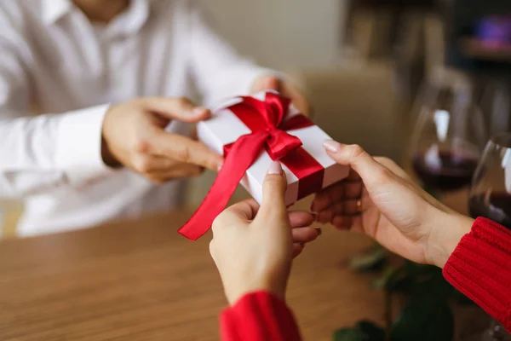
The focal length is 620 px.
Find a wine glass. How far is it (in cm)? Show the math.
Position in the image: (447, 135)
Endpoints: (442, 193), (451, 72)
Span in pixels = √((451 − 442)² + (193 − 72)²) = 121 px
True span ≈ 12.3 cm
Distance from the camera = focal length × true span / span in pixels = 620 × 12.3 / 121 = 63.0 cm
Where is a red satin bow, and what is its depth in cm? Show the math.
Position in the image: (251, 151)
Endpoints: (183, 234), (295, 115)
Span in pixels = √((295 − 183)² + (234 − 115)²) = 163 px
True span ≈ 12.6 cm
Distance from the camera = focal length × true span / span in pixels = 620 × 12.6 / 163 = 47.9 cm
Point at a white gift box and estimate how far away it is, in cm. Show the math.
Position in the image: (258, 170)
Endpoints: (198, 124), (345, 177)
Span in pixels = √((345 − 198)² + (177 − 124)²) = 156 px
True span ≈ 12.6 cm
Distance from the camera = focal length × true span / span in pixels = 620 × 12.6 / 156 = 50.1 cm
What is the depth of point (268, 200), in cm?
41.2
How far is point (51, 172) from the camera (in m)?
0.607
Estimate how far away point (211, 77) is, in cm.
79.8
